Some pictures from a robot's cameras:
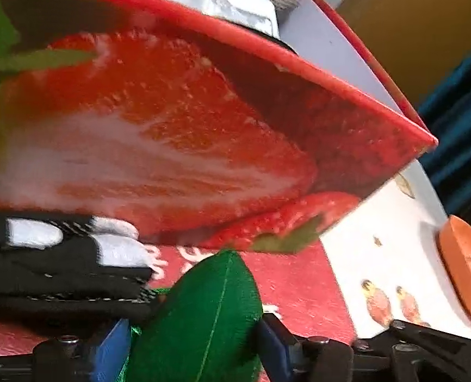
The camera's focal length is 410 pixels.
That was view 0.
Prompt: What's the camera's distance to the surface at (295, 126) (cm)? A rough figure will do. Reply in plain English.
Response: Somewhere near 16 centimetres.

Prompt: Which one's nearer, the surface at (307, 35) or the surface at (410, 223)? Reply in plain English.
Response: the surface at (307, 35)

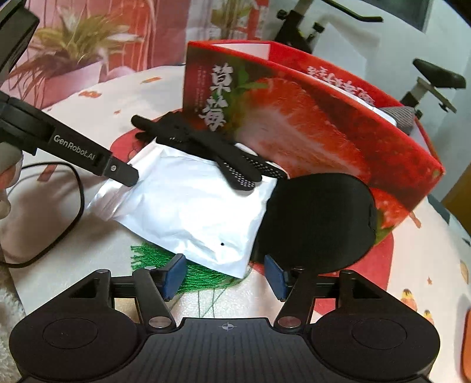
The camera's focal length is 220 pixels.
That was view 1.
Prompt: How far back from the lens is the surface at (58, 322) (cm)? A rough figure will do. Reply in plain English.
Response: Maybe 4 centimetres.

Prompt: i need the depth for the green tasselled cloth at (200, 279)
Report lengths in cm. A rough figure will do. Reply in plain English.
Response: It's about 17 centimetres away.

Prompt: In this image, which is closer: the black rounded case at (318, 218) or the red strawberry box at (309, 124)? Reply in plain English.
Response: It looks like the black rounded case is nearer.

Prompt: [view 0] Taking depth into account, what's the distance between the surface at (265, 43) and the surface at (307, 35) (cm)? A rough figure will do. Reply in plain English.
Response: Straight line: 19 centimetres.

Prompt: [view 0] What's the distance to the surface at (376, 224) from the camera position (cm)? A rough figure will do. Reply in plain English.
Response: I'd estimate 38 centimetres.

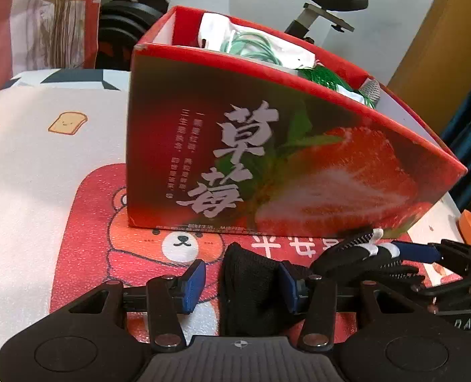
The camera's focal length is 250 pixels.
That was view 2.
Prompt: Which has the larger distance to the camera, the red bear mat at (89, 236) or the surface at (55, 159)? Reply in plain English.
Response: The surface at (55, 159), by depth.

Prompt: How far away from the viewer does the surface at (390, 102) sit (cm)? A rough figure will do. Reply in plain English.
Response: About 29 centimetres from the camera.

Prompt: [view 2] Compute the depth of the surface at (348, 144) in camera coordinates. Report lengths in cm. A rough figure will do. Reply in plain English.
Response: Looks like 14 centimetres.

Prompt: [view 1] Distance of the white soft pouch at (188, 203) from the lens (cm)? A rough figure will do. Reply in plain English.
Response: Approximately 19 centimetres.

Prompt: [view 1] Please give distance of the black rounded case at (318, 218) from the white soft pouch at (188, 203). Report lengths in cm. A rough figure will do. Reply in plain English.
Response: Looks like 11 centimetres.

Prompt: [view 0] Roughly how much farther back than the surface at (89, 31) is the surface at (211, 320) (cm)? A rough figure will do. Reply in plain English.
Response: Looks like 3 centimetres.

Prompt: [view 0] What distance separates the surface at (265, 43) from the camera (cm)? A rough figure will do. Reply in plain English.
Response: The surface at (265, 43) sits about 12 centimetres away.

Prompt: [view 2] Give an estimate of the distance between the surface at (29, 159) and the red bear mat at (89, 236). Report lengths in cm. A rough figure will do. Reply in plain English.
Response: It's about 12 centimetres.

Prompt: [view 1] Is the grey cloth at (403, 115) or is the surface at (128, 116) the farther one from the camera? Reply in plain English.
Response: The surface at (128, 116) is the farther one.

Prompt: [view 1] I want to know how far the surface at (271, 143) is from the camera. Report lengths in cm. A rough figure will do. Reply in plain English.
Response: 23 centimetres, roughly.

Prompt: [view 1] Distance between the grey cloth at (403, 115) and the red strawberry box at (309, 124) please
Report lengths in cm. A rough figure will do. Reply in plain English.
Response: I get 19 centimetres.

